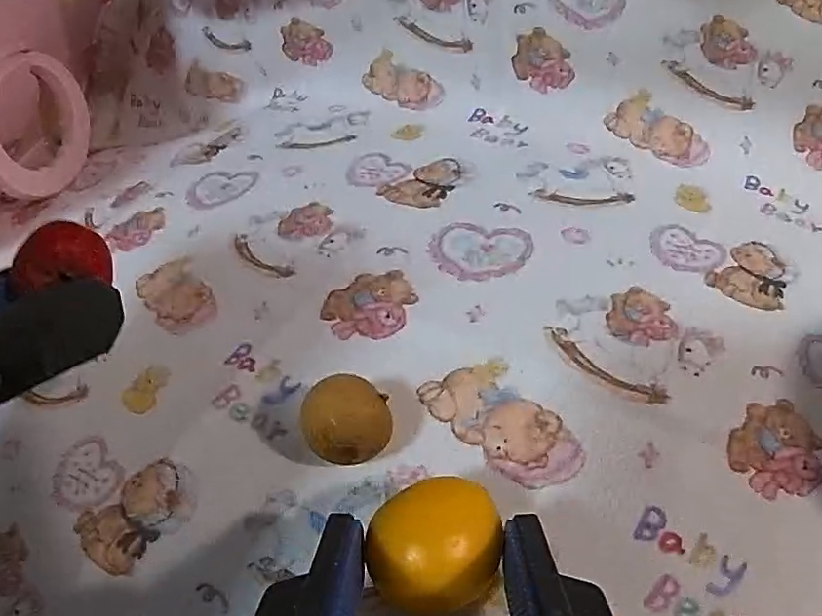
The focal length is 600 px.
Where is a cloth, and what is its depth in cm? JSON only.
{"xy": [532, 42], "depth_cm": 23.6}
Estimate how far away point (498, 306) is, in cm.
18.7
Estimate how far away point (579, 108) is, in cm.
25.1
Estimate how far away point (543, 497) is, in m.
0.144
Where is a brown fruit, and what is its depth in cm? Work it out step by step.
Location: (347, 419)
Edges: (300, 432), (389, 407)
Size in pixels = √((389 − 300)² + (432 − 407)²) = 92 px
Physical size ≈ 2.3 cm
Depth = focal length × physical size ÷ size in pixels = 600 × 2.3 ÷ 92 = 15.0 cm
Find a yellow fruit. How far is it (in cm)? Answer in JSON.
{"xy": [432, 546], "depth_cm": 11.3}
